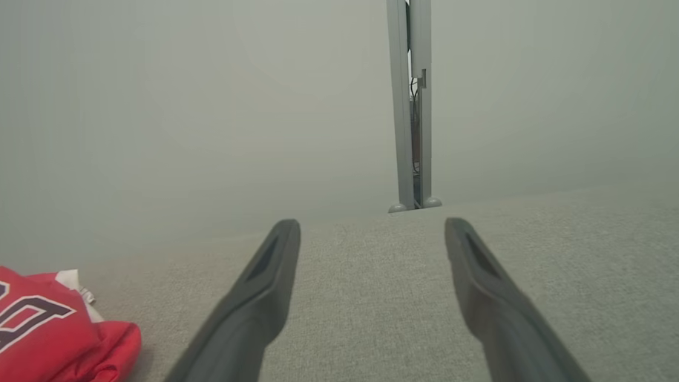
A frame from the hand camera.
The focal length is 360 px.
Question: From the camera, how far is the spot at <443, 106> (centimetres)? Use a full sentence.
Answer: Measured from the camera, the spot at <443, 106> is 67 centimetres away.

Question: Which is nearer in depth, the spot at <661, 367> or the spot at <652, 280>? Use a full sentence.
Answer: Comparing the spot at <661, 367> with the spot at <652, 280>, the nearer to the camera is the spot at <661, 367>.

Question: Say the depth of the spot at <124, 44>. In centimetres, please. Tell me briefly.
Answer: The depth at the spot at <124, 44> is 62 centimetres.

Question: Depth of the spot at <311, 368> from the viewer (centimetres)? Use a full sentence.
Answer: The distance between the camera and the spot at <311, 368> comes out to 24 centimetres.

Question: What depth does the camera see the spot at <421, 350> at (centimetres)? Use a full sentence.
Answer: The camera sees the spot at <421, 350> at a depth of 24 centimetres.

